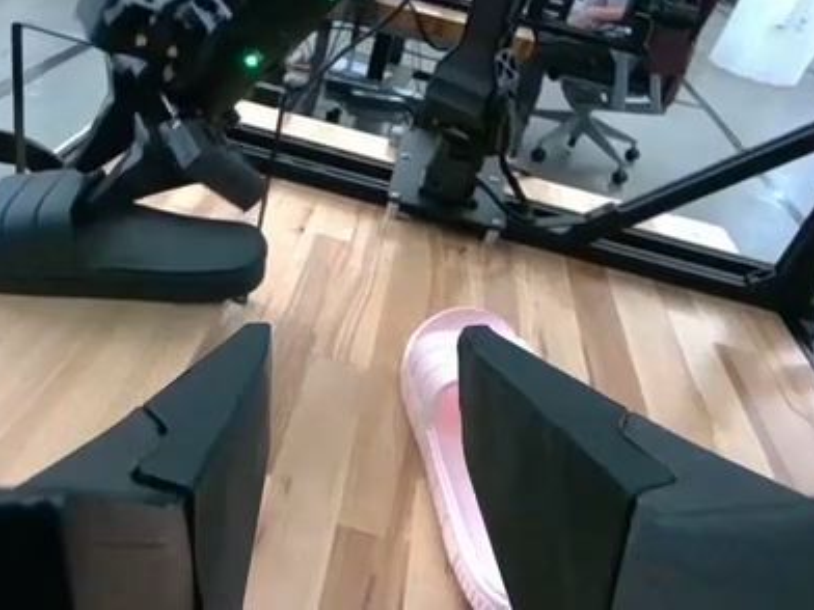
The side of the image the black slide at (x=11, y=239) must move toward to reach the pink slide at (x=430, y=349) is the right.
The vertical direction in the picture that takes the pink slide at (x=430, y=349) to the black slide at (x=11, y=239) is up.
